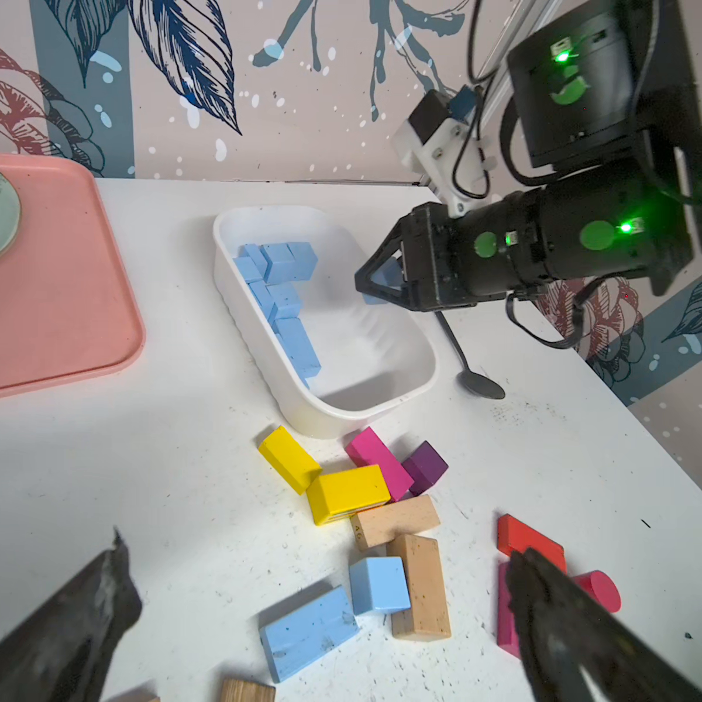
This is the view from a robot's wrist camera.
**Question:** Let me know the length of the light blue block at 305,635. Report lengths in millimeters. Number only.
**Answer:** 61

